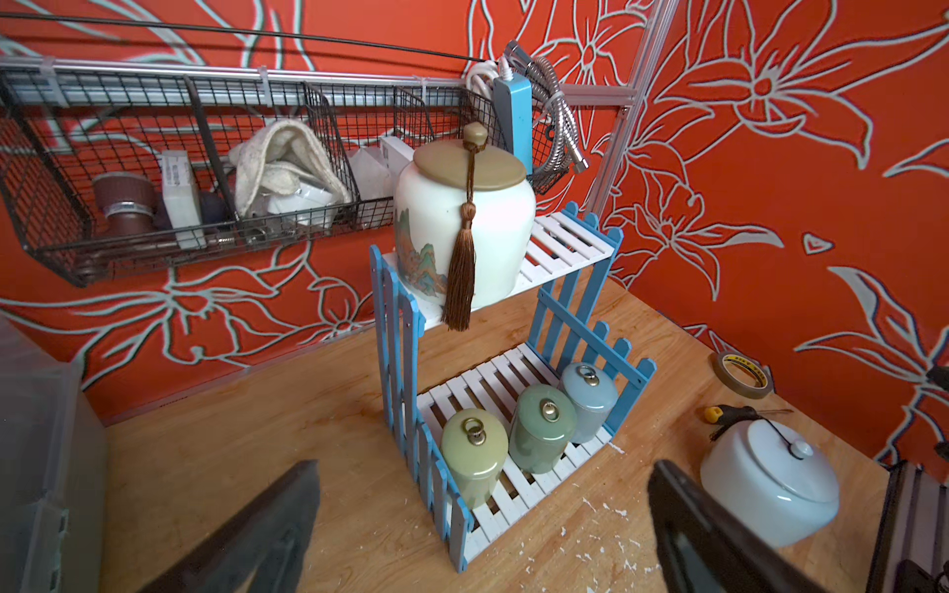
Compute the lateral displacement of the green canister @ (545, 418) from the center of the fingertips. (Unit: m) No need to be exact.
right 0.08

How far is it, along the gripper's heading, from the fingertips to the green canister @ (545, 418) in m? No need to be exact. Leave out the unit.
0.24

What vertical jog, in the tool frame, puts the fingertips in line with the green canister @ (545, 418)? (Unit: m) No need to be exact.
down 0.24

